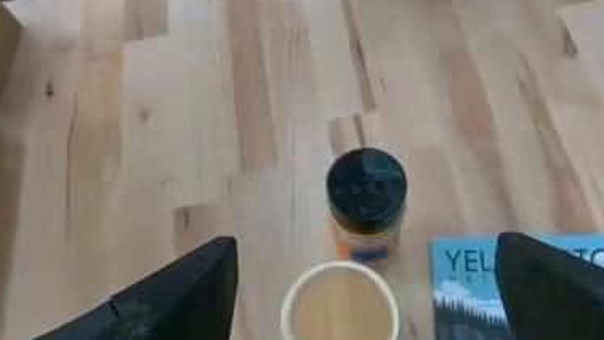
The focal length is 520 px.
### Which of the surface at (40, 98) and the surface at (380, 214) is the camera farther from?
surface at (40, 98)

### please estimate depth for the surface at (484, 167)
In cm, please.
39.8

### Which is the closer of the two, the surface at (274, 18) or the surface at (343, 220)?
surface at (343, 220)

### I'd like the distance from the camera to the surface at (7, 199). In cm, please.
43.6

